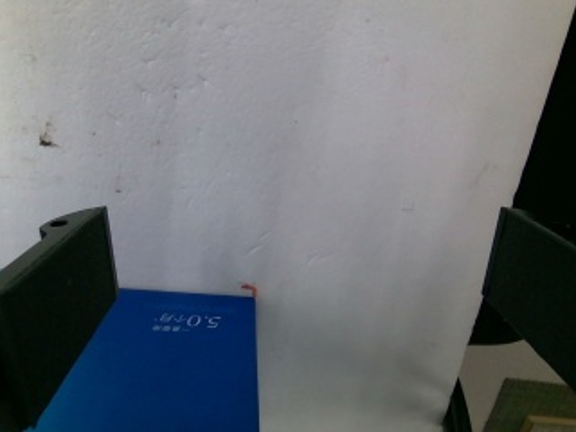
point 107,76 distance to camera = 0.185m
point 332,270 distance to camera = 0.232m
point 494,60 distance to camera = 0.202m
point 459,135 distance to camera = 0.213m
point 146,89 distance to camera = 0.189m
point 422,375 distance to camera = 0.264m
